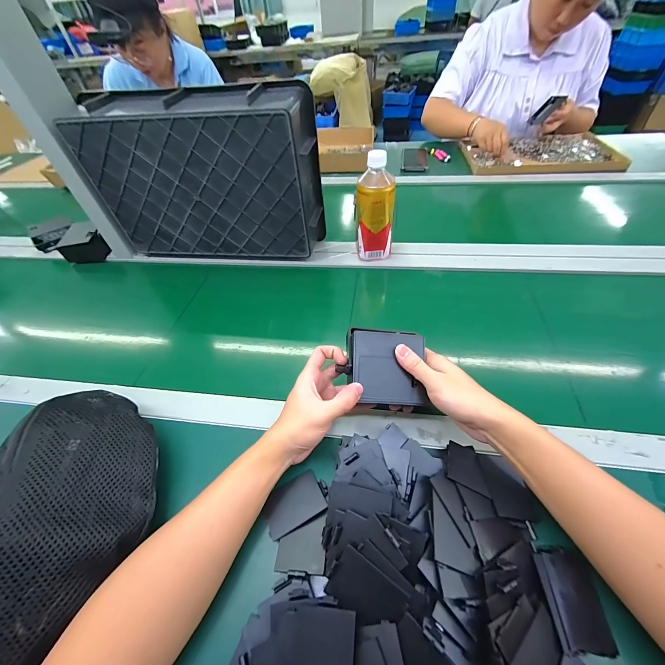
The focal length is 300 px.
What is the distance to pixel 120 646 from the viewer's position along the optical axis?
0.203 metres

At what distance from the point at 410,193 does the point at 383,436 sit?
1278 millimetres

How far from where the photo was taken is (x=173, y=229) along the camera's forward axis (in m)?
0.584

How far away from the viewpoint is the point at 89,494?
0.276m

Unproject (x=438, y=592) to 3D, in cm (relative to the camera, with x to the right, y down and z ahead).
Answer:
(8.4, 20.5, 23.4)

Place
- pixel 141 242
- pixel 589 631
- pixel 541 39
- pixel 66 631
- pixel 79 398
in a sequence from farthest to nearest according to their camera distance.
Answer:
pixel 541 39 → pixel 141 242 → pixel 79 398 → pixel 589 631 → pixel 66 631

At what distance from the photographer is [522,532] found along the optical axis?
0.915 ft

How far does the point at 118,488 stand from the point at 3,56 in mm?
610

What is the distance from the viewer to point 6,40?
1.387 ft

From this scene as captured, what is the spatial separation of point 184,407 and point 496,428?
0.380 m

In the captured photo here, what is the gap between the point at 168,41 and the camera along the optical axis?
39.29 inches

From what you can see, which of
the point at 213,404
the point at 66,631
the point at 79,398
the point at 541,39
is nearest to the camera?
the point at 66,631

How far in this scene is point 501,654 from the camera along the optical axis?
21.1 centimetres

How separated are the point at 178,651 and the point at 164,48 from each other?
1.506m

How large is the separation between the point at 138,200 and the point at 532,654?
0.769 m

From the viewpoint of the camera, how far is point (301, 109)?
17.97 inches

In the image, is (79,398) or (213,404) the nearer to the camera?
(79,398)

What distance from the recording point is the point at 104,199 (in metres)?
0.552

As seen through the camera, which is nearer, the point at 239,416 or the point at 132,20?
the point at 239,416

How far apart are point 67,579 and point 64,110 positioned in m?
0.692

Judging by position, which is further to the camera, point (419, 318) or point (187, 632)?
point (419, 318)

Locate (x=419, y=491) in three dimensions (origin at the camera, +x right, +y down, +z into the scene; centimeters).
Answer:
(8.6, 15.7, 29.3)

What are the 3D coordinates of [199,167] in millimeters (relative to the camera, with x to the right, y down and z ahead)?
(-216, -269, 483)
